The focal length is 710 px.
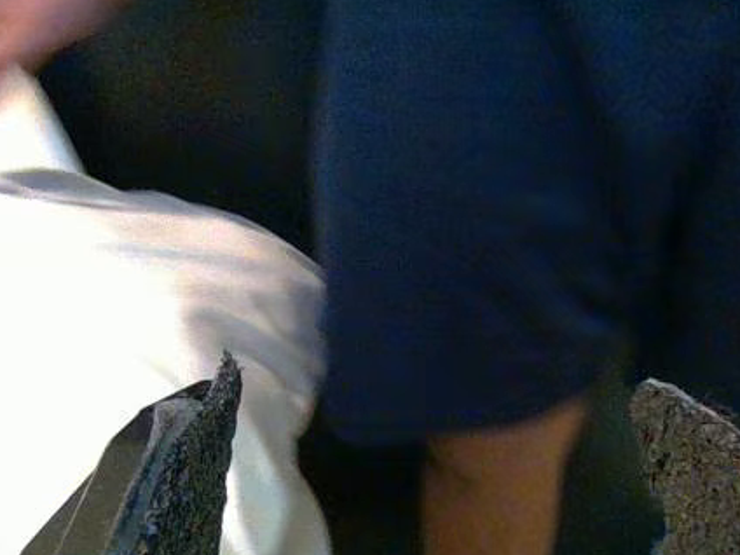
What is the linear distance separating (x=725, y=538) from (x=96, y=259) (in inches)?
11.72

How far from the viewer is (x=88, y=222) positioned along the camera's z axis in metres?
0.365

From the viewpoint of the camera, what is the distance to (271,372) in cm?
32.9

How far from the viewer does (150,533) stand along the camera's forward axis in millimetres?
74

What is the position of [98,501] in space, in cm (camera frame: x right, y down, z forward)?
(-3.0, 2.5, 7.6)

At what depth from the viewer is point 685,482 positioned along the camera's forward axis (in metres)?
0.094

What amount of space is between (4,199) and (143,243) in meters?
0.074

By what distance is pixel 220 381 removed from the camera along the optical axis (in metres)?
0.107

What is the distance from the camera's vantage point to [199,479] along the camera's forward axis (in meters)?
0.090

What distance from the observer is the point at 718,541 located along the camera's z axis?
8.4 centimetres

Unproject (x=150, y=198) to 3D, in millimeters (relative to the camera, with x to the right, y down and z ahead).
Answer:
(-137, -49, 446)

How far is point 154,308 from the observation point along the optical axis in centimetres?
29.5

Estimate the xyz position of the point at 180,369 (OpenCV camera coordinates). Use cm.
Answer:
(-6.9, 3.4, 25.7)

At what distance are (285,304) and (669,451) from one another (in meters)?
0.293

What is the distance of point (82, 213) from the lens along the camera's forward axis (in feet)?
1.226
